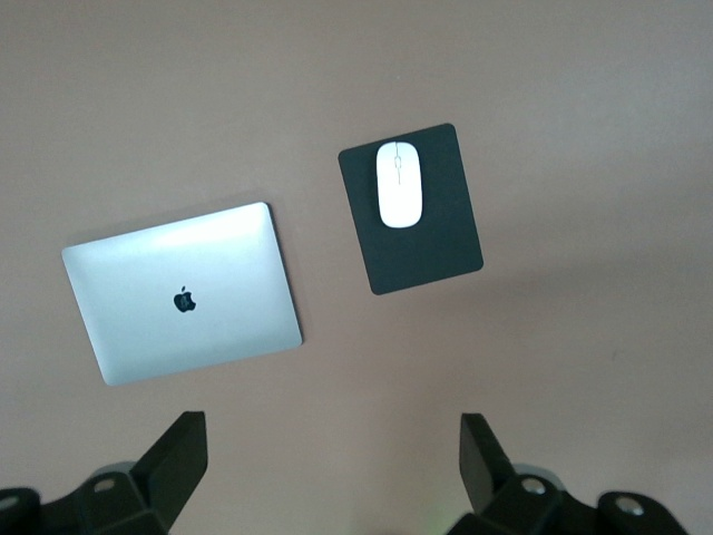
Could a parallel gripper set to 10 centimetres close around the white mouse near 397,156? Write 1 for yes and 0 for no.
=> 1
